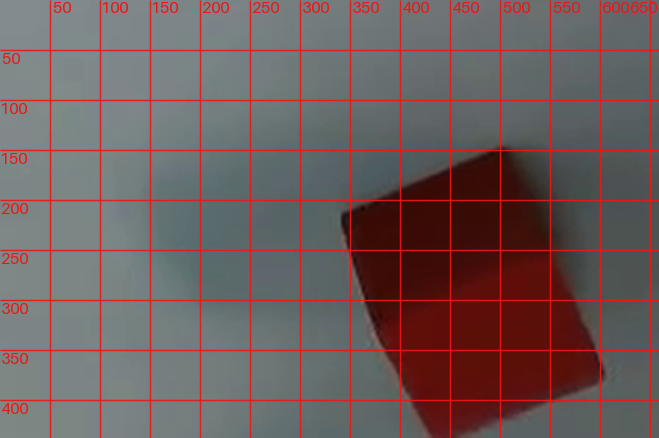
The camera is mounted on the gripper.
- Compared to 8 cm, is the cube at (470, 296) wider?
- no
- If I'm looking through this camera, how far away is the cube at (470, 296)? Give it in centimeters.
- 45.0 cm
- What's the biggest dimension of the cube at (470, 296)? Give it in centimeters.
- 6.8 cm
